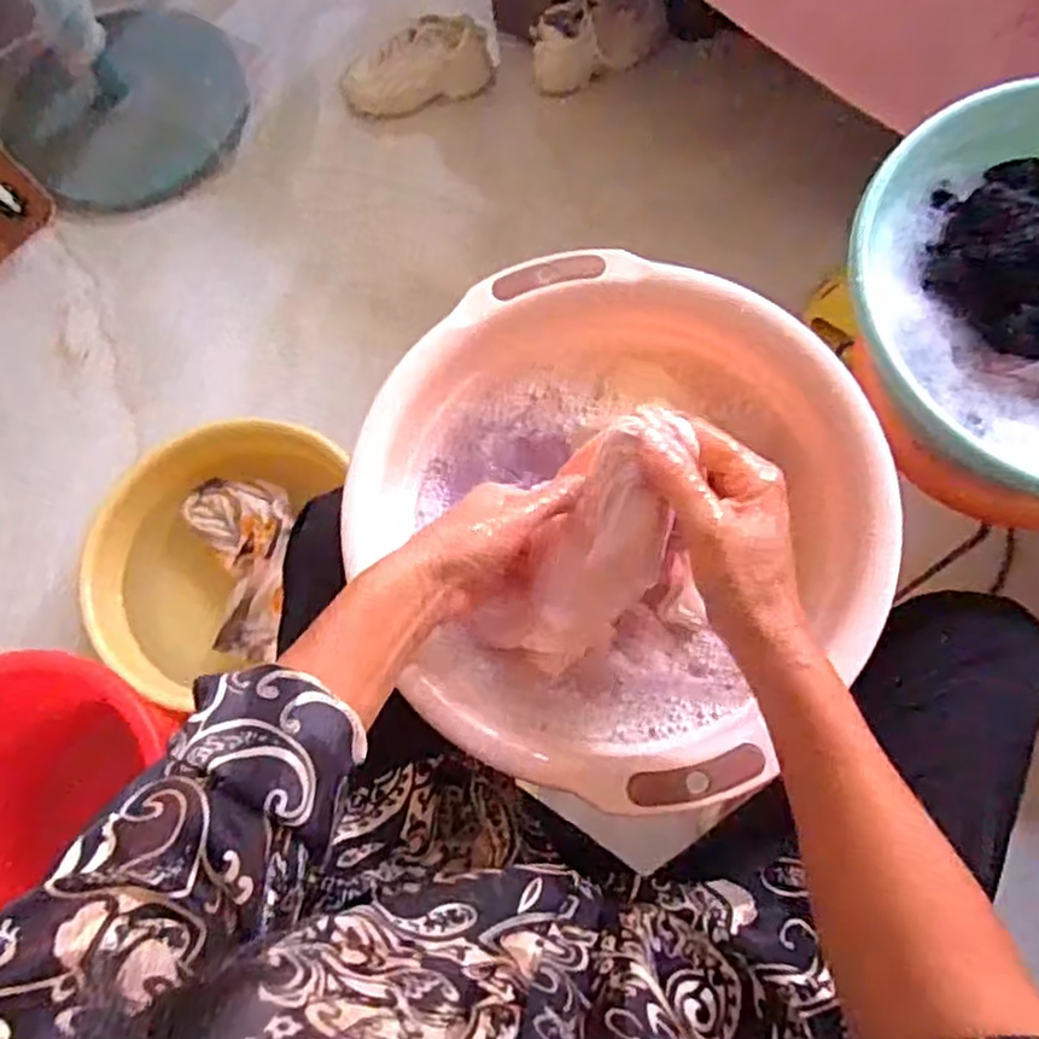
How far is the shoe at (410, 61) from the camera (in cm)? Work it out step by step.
Edge pixels: (341, 88), (497, 45)
True size across the line of sight ≈ 26.4 cm
Size in pixels = √((497 - 341)² + (88 - 45)²) = 162 px
Focal length ≈ 820 px
Depth = focal length · true size / size in pixels = 820 · 26.4 / 162 = 133.6 cm
